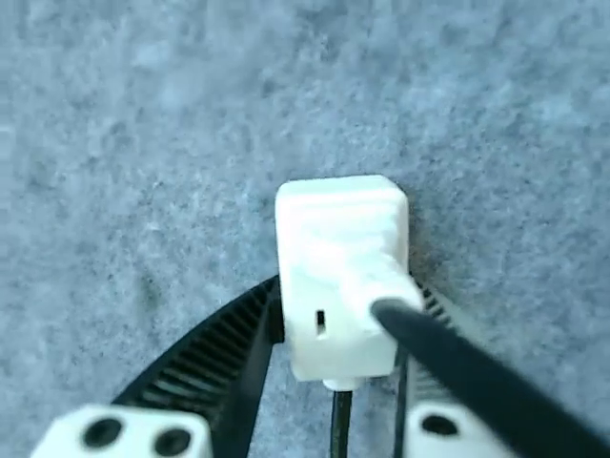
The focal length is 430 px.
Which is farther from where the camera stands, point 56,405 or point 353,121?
point 56,405

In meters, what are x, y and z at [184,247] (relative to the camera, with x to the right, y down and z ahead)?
(-0.038, 0.005, 0.132)

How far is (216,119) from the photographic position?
0.390 ft

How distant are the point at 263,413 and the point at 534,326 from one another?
8.9 centimetres

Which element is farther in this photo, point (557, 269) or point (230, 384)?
point (557, 269)

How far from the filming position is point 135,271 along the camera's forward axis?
13.7 cm

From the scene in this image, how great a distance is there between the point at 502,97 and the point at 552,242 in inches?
1.57

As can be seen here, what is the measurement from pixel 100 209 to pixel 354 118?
0.08 meters

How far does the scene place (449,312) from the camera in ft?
0.35

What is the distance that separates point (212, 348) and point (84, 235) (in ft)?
0.22

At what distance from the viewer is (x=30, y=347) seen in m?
0.15

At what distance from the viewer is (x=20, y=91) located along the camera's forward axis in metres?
0.12

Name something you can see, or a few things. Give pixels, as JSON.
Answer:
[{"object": "white outlet socket", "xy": [339, 258]}]

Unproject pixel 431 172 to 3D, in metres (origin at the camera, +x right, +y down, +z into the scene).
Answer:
(0.032, -0.016, 0.113)

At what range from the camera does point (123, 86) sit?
12.0 cm

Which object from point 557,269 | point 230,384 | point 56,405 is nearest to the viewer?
point 230,384

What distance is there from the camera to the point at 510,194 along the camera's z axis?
11.1cm

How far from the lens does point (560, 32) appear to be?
98 mm
